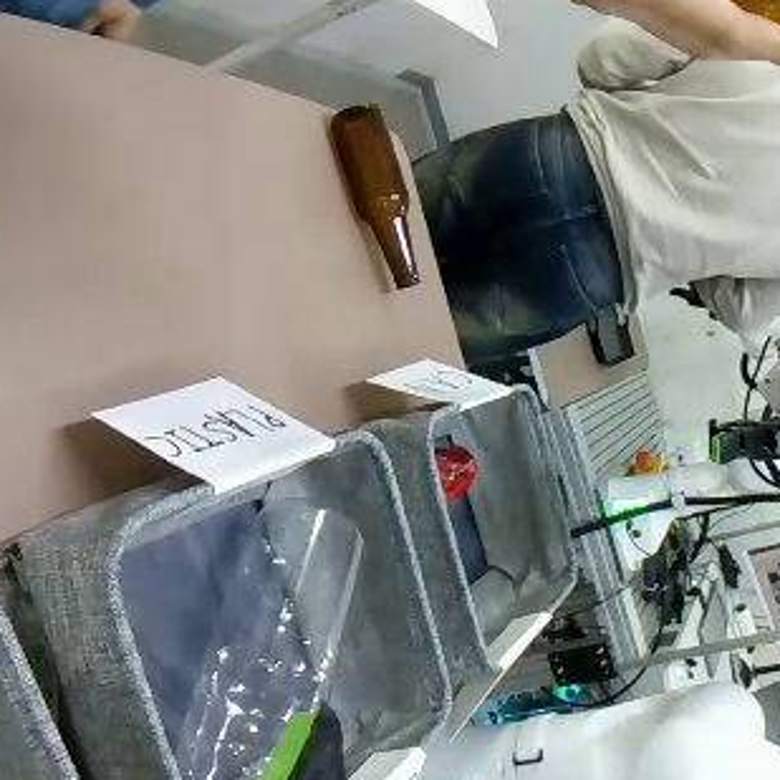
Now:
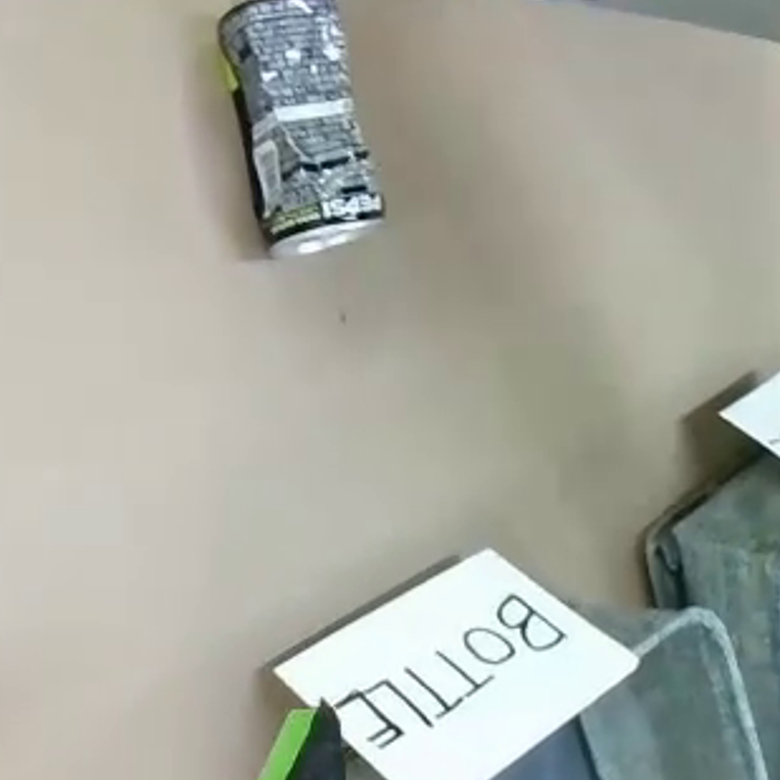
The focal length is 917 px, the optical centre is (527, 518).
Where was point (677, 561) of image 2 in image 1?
[24, 575]
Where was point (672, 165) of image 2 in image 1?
[77, 169]
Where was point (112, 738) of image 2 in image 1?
out of view
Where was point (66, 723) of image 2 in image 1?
out of view
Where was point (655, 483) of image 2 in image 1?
[15, 494]
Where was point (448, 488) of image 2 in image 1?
out of view
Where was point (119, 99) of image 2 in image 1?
out of view
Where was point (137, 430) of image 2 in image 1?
out of view
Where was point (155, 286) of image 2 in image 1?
out of view
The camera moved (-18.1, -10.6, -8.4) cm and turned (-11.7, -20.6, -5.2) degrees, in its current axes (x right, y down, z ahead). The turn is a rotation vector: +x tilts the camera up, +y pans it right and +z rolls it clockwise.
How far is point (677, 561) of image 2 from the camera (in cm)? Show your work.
In image 1: (24, 575)
Lens distortion: too large to triangulate
Estimated depth ≈ 56.1 cm
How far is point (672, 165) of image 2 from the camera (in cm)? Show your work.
In image 1: (77, 169)
Lens distortion: too large to triangulate
Estimated depth ≈ 61.8 cm
